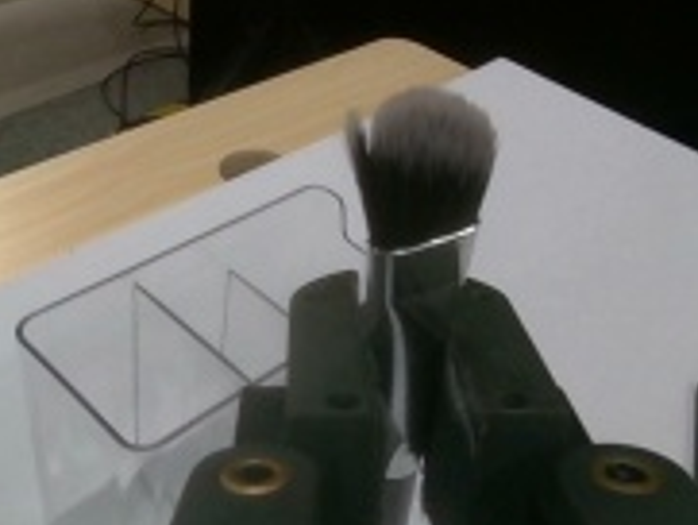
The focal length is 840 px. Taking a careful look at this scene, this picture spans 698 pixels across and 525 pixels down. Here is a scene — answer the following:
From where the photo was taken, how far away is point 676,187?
55.4 centimetres

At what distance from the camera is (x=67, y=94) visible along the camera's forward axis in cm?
182.7

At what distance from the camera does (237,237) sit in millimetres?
287

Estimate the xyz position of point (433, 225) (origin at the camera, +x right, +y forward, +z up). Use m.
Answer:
(0.009, 0.093, 0.004)

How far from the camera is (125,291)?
0.257 metres

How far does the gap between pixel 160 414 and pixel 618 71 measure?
103.4 cm

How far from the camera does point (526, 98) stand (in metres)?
0.618

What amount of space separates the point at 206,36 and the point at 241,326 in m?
1.273

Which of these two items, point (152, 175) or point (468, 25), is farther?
point (468, 25)

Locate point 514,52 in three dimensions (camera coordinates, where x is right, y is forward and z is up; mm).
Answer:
(248, 1285, 316)

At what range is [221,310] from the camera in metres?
0.297

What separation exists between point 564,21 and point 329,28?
0.505m

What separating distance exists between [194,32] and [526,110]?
38.91 inches

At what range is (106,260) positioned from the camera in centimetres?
41.0

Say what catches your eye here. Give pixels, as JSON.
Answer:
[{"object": "clear organizer", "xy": [171, 349]}]

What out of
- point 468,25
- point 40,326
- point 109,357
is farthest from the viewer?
point 468,25

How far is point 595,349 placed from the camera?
41.8 cm

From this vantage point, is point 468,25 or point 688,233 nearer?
point 688,233
